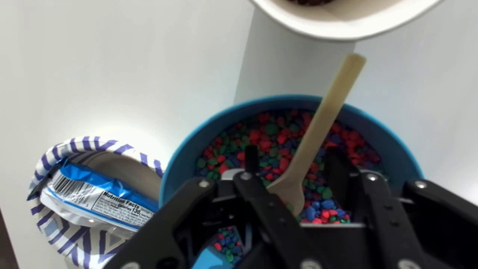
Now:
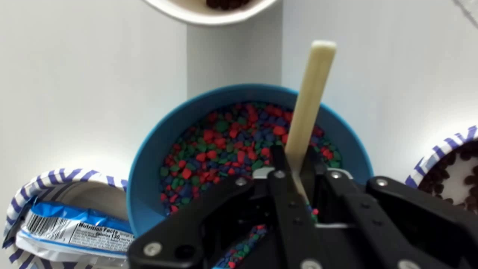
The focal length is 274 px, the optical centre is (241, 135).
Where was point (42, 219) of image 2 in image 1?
[69, 181]
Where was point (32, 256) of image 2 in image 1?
[52, 212]
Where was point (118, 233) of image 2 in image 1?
[140, 208]
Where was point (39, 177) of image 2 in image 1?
[72, 140]
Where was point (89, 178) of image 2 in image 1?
[123, 152]
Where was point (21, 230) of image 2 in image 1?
[48, 187]
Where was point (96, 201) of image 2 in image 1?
[123, 172]
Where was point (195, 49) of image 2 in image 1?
[258, 38]
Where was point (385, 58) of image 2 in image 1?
[463, 90]
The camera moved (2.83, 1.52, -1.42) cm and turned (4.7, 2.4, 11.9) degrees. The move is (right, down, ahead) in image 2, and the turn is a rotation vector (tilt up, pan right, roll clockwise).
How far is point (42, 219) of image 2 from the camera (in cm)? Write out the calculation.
Match in image 1: (69, 181)
Lens distortion: small
Corrected for the turn = (69, 181) rotated by (-4.7, -2.4, -11.9) degrees = (65, 244)
Shift in y = 244 − 219 = 25 px
Pixels from centre = 244 − 135 = 109 px
Depth = (focal length × move down − pixels from centre × move ahead) ÷ shift = (274 × 1.52 − 109 × (-1.42)) ÷ 25 = (416.48 − (-154.78)) ÷ 25 = 571.26 ÷ 25 = 22.9 cm
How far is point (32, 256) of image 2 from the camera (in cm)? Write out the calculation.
Match in image 1: (52, 212)
Lens distortion: small
Corrected for the turn = (52, 212) rotated by (-4.7, -2.4, -11.9) degrees = (52, 281)
Shift in y = 281 − 256 = 25 px
Pixels from centre = 281 − 135 = 146 px
Depth = (focal length × move down − pixels from centre × move ahead) ÷ shift = (274 × 1.52 − 146 × (-1.42)) ÷ 25 = (416.48 − (-207.32)) ÷ 25 = 623.8 ÷ 25 = 25.0 cm
